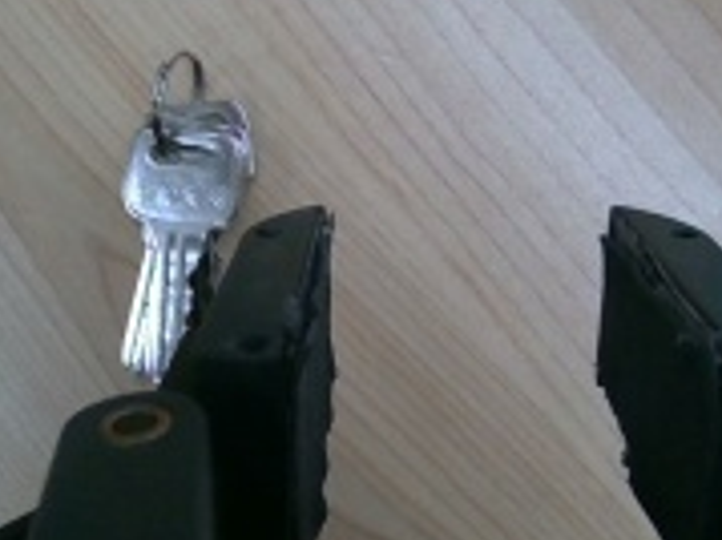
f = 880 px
Question: Quick one: depth of the spot at <344, 126>?
Answer: 7.4 inches

Question: Relative to the camera, is the spot at <155, 118> nearer than the spot at <643, 227>?
Answer: no

Question: Given the spot at <90, 497> and the spot at <66, 251>, return the one farther from the camera.
Answer: the spot at <66, 251>

Question: Estimate how far from the lens the spot at <70, 376> is.
Answer: 7.5 inches

